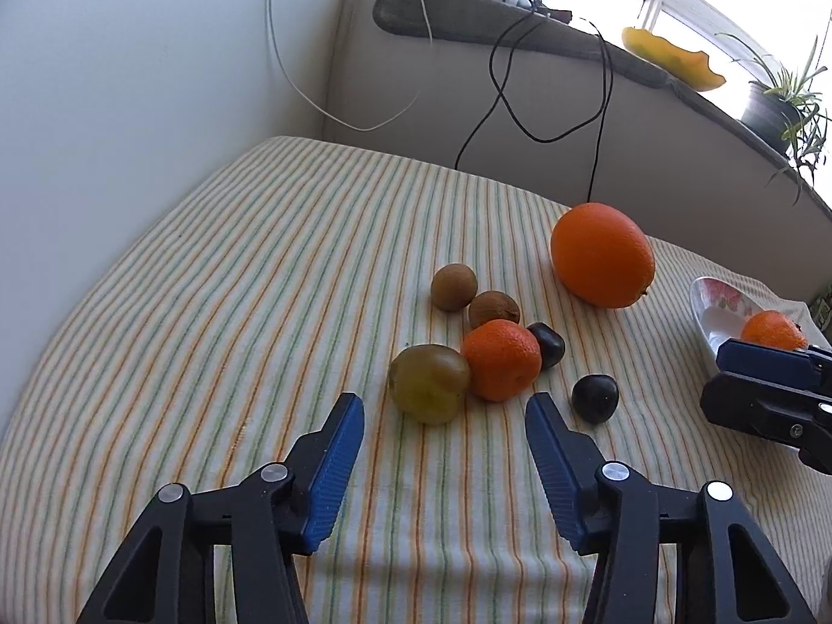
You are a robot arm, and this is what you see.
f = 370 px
I need to know whether the dull olive-green fruit located at (427, 376) is too wide for fingers that open to 1 centimetre. Is it? Yes or no? Yes.
left or right: which way does the striped cloth located at (277, 292) go to reach the dull olive-green fruit located at (427, 376)? Right.
